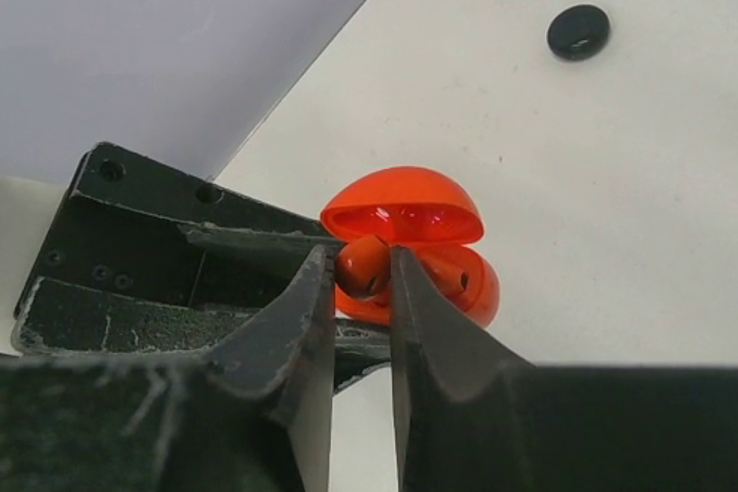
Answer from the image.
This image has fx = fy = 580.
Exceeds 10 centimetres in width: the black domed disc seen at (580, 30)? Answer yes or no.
no
